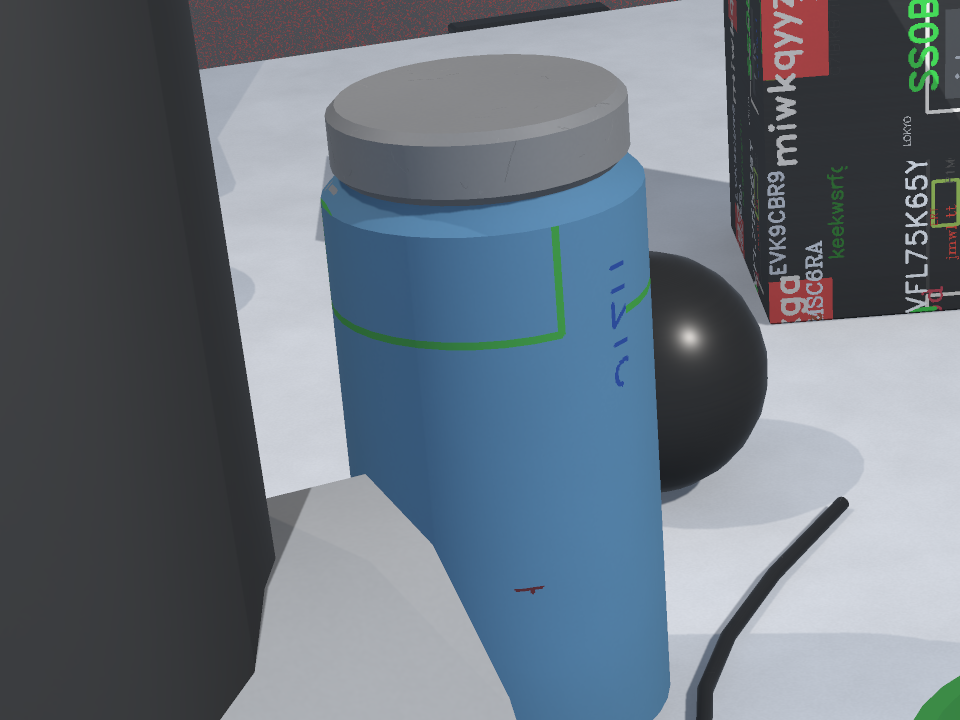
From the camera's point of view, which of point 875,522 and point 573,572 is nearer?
point 573,572

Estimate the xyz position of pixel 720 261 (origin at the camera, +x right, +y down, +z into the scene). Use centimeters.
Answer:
(8.5, -3.5, 78.4)

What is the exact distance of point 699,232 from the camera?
0.81 metres

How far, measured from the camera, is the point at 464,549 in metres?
0.46

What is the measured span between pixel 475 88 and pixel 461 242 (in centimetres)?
4.2

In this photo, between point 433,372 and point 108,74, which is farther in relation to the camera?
point 433,372

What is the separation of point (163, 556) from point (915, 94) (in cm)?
50.0

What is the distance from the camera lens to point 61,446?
225 mm

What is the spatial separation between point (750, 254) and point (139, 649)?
54.7 cm

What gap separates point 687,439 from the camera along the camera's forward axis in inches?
23.00

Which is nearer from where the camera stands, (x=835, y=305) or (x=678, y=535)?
(x=678, y=535)

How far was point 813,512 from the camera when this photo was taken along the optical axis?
598 millimetres

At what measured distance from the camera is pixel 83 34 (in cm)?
22.3

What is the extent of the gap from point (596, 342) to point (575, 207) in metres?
0.03

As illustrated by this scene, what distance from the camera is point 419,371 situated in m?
0.45

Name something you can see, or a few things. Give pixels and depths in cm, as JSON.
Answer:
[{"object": "jar", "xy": [509, 360], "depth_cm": 44.6}]

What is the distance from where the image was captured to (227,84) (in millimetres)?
1061

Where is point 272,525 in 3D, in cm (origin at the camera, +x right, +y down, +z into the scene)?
(-2.6, 2.1, 27.6)
